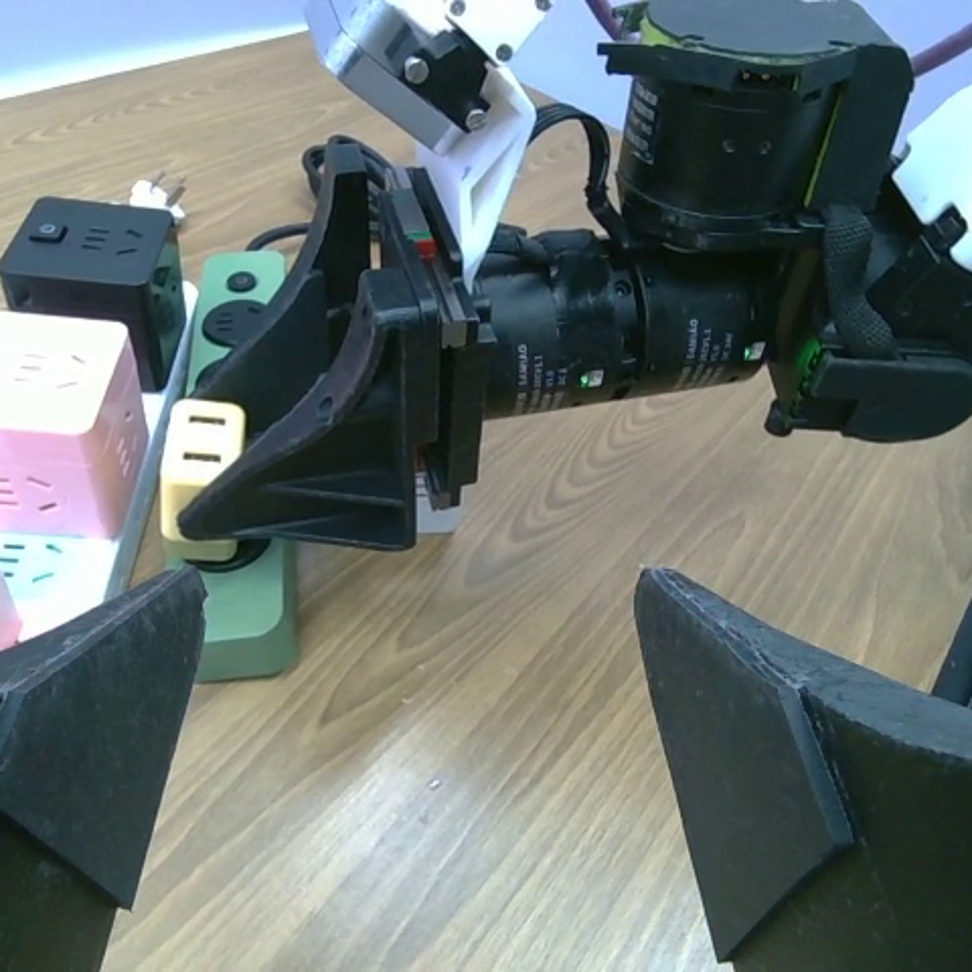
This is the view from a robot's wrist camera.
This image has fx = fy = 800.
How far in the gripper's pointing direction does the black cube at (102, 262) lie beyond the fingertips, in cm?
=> I'd say 19.5 cm.
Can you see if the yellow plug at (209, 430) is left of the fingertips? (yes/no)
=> yes
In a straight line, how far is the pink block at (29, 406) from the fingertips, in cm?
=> Something like 18.2 cm.
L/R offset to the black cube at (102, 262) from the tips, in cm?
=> Roughly 13.6 cm to the left.
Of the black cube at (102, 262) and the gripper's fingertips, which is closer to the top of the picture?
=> The black cube at (102, 262) is closer to the top edge than the gripper's fingertips.
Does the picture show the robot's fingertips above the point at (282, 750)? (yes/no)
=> Yes.
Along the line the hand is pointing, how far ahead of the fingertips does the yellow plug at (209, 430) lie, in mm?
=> 109 mm along the approach axis.
